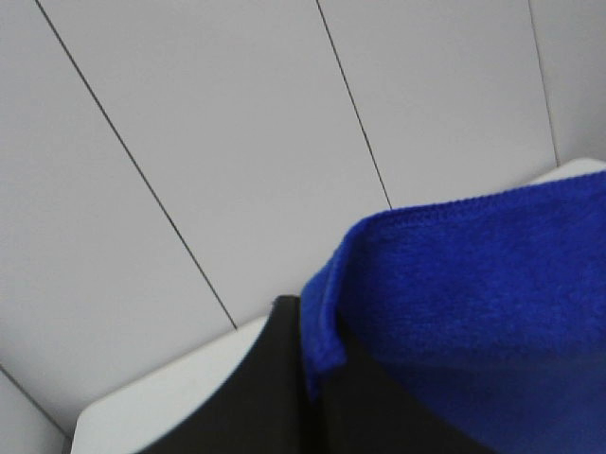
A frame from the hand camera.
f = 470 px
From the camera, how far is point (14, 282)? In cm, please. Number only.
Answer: 75.2
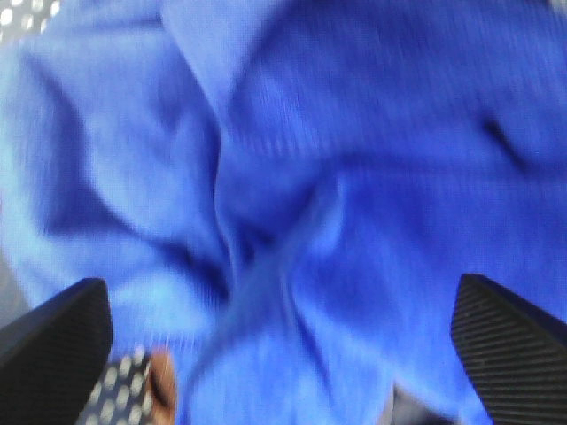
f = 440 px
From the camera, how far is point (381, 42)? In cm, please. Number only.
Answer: 15.4
